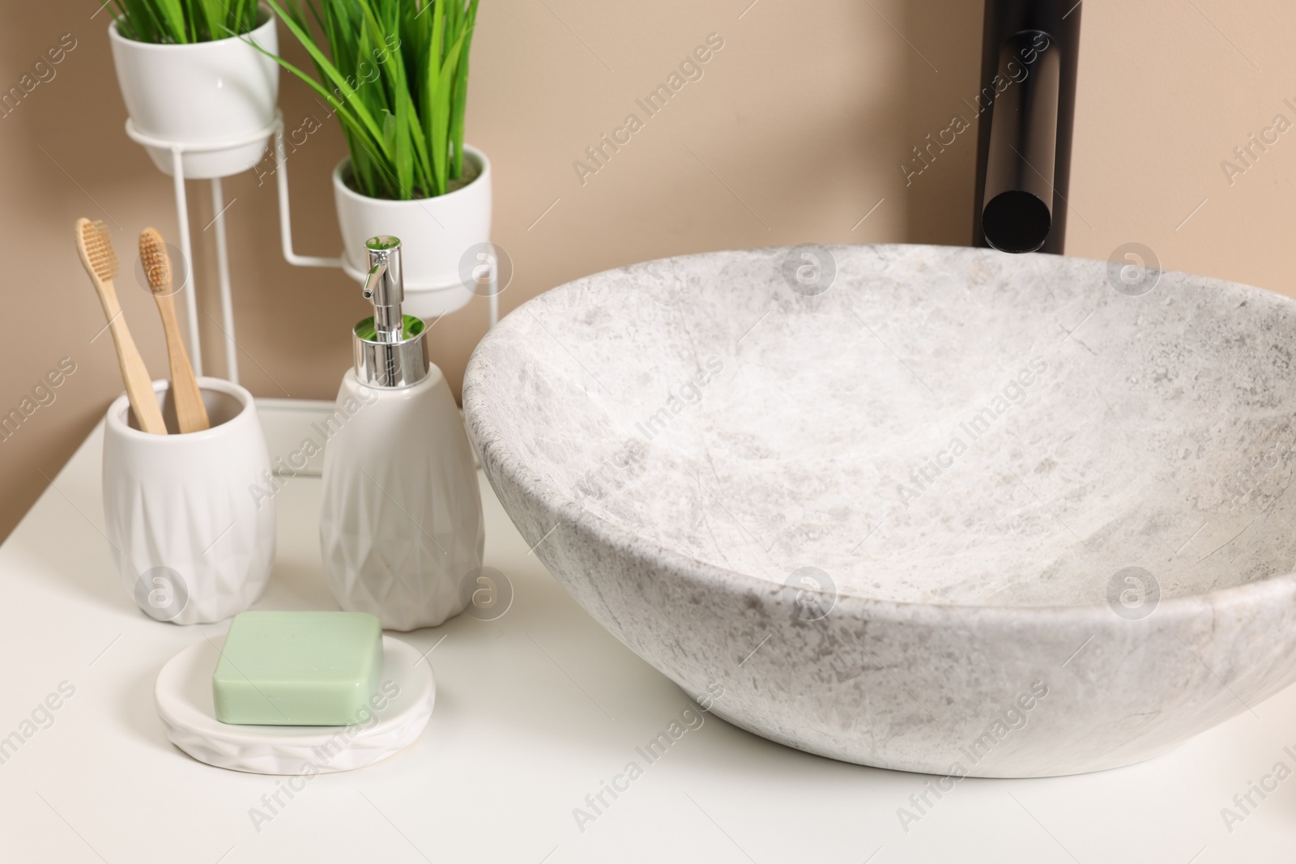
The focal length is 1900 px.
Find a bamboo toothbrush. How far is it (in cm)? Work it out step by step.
Location: (116, 323)
Edge pixels: (84, 219), (155, 434)
Span in pixels = √((155 − 84)² + (434 − 219)²) = 226 px
True span ≈ 10.2 cm
Distance = focal length × true span / span in pixels = 1900 × 10.2 / 226 = 85.8 cm
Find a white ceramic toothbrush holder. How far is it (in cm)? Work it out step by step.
Location: (189, 508)
Edge pixels: (194, 622), (200, 378)
Span in pixels = √((200 − 194)² + (622 − 378)²) = 244 px
True span ≈ 11.1 cm
Distance = focal length × true span / span in pixels = 1900 × 11.1 / 244 = 86.4 cm
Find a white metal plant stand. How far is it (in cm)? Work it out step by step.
Location: (222, 233)
Edge pixels: (129, 119), (492, 324)
Span in pixels = √((492 − 129)² + (324 − 119)²) = 417 px
True span ≈ 22.0 cm
Distance = focal length × true span / span in pixels = 1900 × 22.0 / 417 = 100.2 cm
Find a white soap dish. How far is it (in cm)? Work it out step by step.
Location: (295, 741)
Edge pixels: (162, 721), (429, 715)
Span in pixels = √((429 − 162)² + (721 − 715)²) = 267 px
True span ≈ 11.1 cm
Distance = focal length × true span / span in pixels = 1900 × 11.1 / 267 = 79.0 cm
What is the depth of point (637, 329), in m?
0.906
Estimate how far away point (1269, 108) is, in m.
0.949
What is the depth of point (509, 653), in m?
0.869
